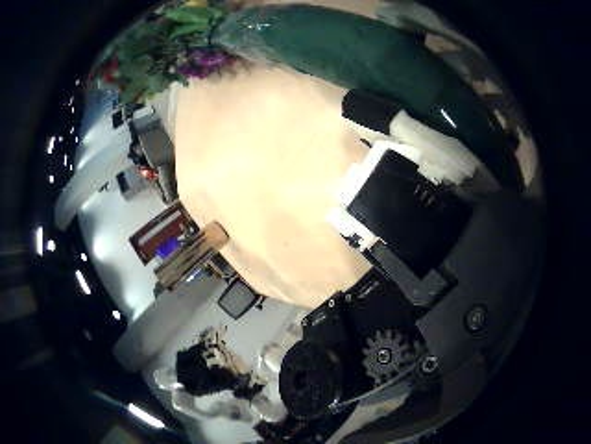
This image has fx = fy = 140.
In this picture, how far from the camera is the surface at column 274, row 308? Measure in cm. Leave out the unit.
203.4

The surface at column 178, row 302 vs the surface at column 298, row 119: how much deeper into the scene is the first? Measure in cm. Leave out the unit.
155.2

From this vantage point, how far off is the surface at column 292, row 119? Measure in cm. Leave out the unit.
14.1

